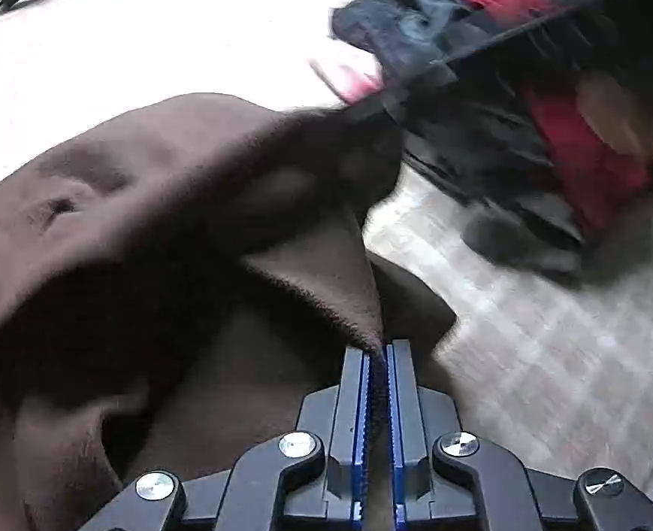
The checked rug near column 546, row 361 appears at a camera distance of 8.6 inches.
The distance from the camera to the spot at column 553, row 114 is 9.1 inches.
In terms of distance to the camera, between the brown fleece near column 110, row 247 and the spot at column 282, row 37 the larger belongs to the spot at column 282, row 37.
